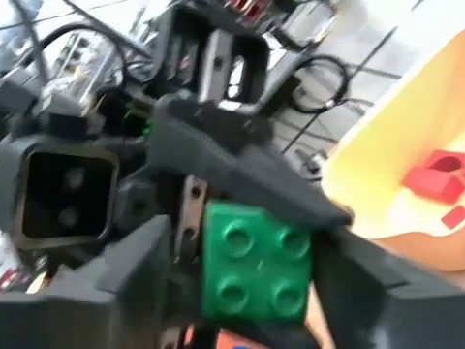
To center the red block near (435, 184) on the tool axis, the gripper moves 28.7 cm right and 9.3 cm down.
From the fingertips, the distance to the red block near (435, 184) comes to 40.6 cm.
